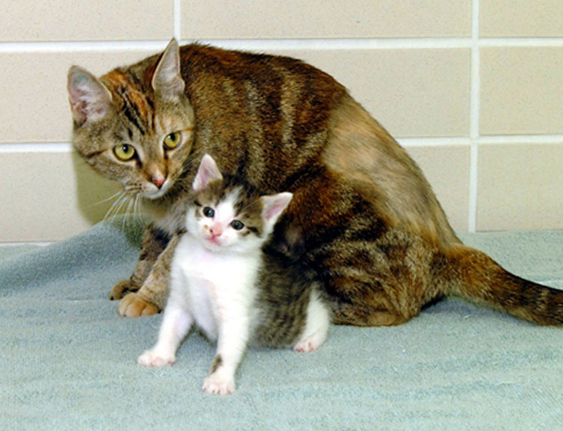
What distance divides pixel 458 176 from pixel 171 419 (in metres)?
2.14

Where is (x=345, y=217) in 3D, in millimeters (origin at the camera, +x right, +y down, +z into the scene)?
(214, 8, 2605)

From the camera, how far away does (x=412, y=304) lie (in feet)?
8.55

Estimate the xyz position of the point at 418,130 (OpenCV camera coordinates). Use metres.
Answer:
(0.62, -0.39, 3.54)

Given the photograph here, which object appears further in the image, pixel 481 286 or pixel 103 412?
pixel 481 286

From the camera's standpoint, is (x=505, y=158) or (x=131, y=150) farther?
(x=505, y=158)

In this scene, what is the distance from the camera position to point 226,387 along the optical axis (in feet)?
6.68

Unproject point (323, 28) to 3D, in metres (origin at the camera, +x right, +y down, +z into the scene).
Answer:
(0.18, -0.81, 3.41)

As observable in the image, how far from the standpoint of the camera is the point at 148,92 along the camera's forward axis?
2.58 m

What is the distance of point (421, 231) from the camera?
2604mm

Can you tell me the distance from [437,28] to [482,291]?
1.40 m

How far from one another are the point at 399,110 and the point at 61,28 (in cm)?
152

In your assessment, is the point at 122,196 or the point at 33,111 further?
the point at 33,111

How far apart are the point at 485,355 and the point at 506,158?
60.9 inches

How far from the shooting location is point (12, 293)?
296cm

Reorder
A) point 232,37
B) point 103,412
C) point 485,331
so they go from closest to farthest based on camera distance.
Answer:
1. point 103,412
2. point 485,331
3. point 232,37

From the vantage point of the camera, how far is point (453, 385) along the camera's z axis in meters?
2.08

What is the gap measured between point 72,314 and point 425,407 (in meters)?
1.32

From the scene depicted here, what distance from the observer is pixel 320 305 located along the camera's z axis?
8.25ft

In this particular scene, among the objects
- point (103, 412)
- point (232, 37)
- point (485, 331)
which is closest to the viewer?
point (103, 412)

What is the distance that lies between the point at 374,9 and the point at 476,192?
3.15 feet

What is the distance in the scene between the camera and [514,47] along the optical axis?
3488mm

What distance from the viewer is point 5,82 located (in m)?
3.38
